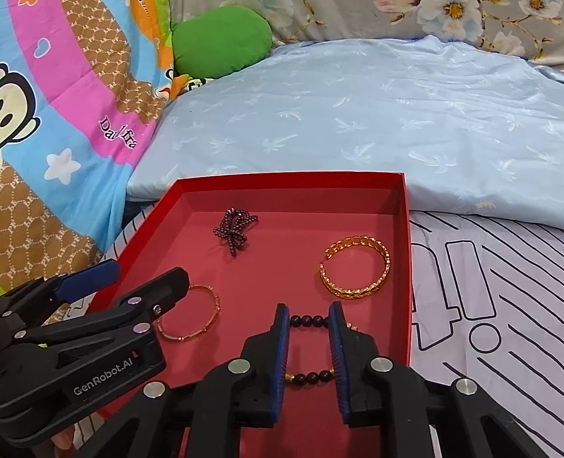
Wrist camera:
Guess how far the wide gold cuff at <385, 264> is from the lens. [cm] Answer in a sentence.
Along the camera's viewing axis, the wide gold cuff at <385, 264> is 20.8 cm out.
Need depth of the shallow red tray at <408, 279> from the camera. [cm] Answer in a sentence.
The z-distance from the camera to the shallow red tray at <408, 279> is 14.9 cm.
Please tell me the depth of the striped sheet at <531, 324> as seen from the camera. [cm] Answer in a sentence.
The striped sheet at <531, 324> has a depth from the camera of 13.6 cm.
Which is at less depth: the surface at <231, 322> or the surface at <181, 89>? Answer in a sentence.
Out of the surface at <231, 322> and the surface at <181, 89>, closest to the camera is the surface at <231, 322>.
Give me the depth of the surface at <527, 197>. [cm] Tell me briefly.
The depth of the surface at <527, 197> is 18.6 cm.
